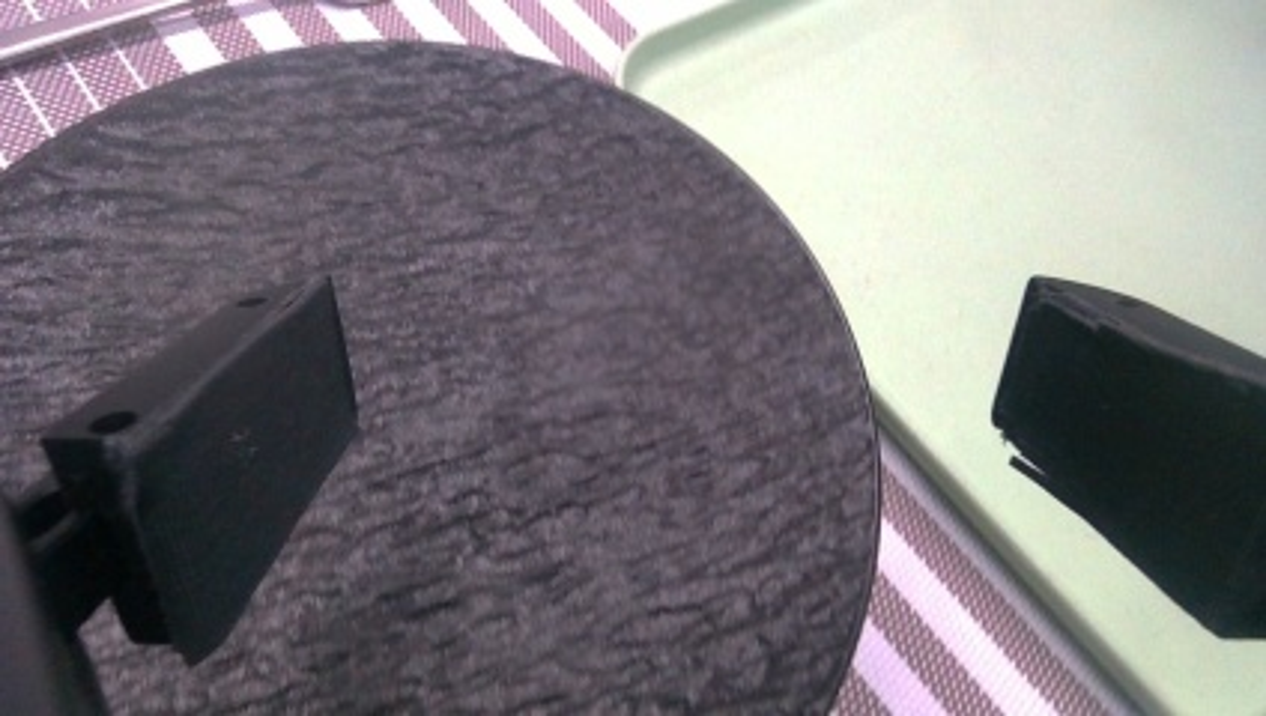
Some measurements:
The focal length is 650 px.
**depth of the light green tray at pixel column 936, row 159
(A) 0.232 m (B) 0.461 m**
(A)

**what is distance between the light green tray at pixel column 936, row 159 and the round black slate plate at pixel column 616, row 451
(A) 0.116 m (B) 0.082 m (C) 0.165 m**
(C)

